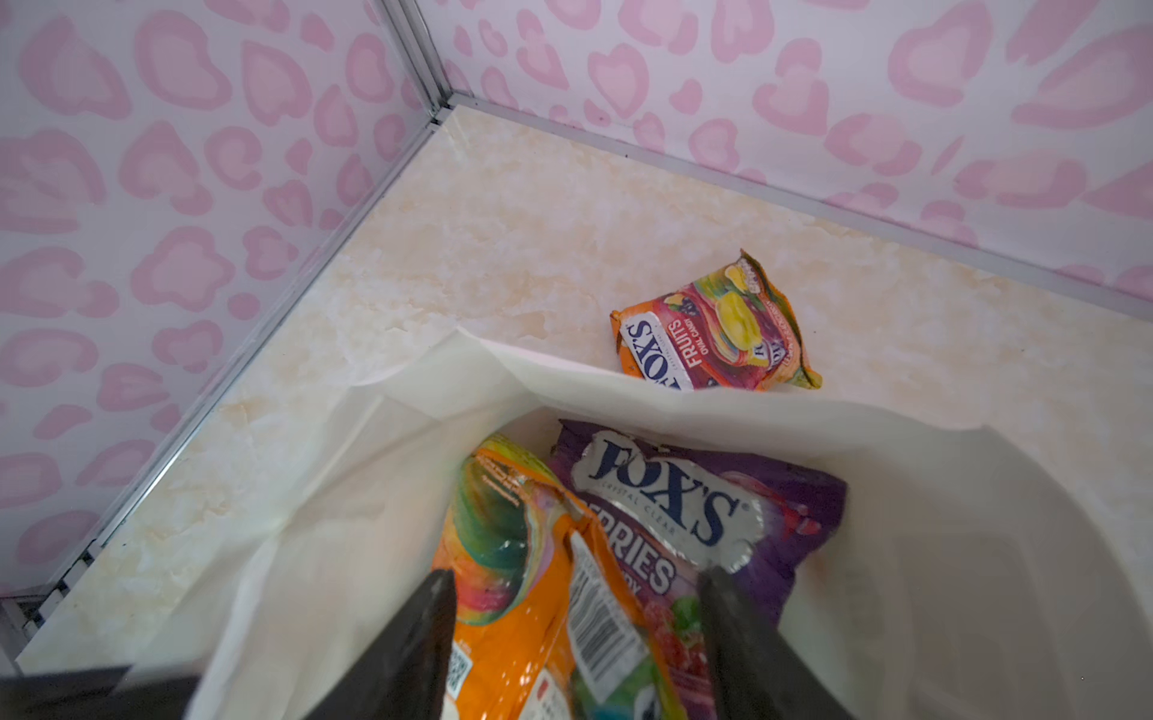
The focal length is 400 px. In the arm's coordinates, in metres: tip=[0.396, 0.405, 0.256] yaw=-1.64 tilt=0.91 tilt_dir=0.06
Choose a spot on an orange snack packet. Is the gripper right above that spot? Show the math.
Orange snack packet: at (531, 623)
Spot straight below the gripper: (584, 587)
Gap right in the image ≈ -0.020 m
Gap up in the image ≈ -0.010 m
Image right, in the arm's axes = (cos(yaw), sin(yaw)) = (cos(-1.64), sin(-1.64)) = (-0.069, -0.998)
Image up, in the arm's axes = (-sin(yaw), cos(yaw)) = (0.998, -0.069)
Move = gap right · image right + gap up · image up = -0.020 · (-0.069, -0.998) + (-0.010) · (0.998, -0.069) = (-0.009, 0.021) m
Goal = tip + move = (0.396, 0.405) + (-0.009, 0.021) = (0.387, 0.426) m
Distance to move = √((-0.009)² + 0.021²) = 0.023 m
Lined up (within 0.02 m)? 0.023 ≥ 0.02, so no
